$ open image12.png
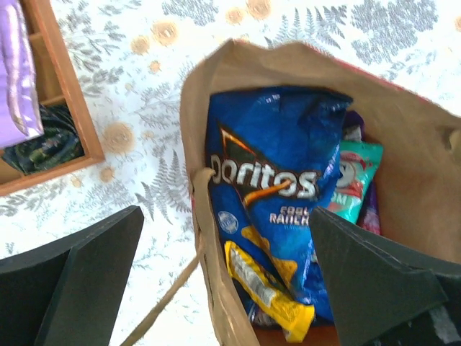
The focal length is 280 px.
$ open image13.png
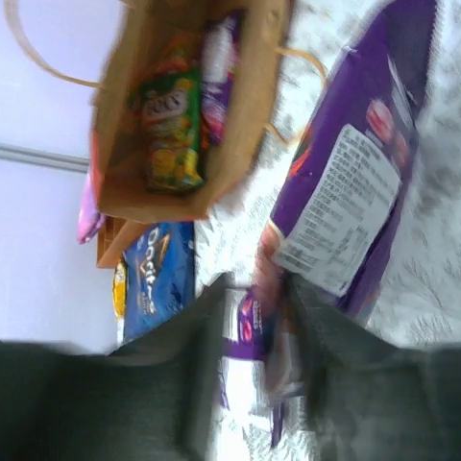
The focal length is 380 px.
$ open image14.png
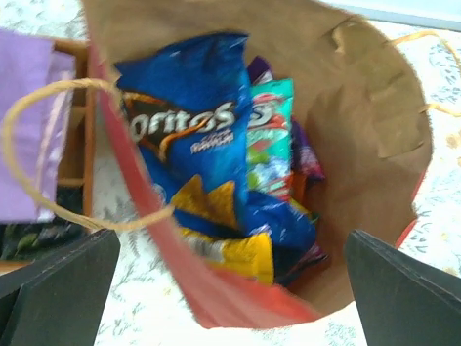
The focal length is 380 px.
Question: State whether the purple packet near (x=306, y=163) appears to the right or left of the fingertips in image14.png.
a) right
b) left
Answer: a

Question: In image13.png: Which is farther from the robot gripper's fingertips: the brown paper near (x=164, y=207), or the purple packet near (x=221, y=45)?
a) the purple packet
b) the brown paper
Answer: a

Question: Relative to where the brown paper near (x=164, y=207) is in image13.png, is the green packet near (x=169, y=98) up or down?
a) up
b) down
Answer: a

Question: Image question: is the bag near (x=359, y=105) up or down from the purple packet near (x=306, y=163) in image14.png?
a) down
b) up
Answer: b

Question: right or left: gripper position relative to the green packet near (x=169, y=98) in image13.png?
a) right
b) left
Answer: a

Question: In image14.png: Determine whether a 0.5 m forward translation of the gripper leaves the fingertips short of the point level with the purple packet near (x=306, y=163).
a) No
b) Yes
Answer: a

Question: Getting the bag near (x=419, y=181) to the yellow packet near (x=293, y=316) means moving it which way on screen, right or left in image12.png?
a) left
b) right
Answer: a

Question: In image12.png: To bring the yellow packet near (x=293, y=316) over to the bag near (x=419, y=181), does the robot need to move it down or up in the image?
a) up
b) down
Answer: a

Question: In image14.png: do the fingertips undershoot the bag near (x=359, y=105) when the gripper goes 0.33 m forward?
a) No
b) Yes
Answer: a

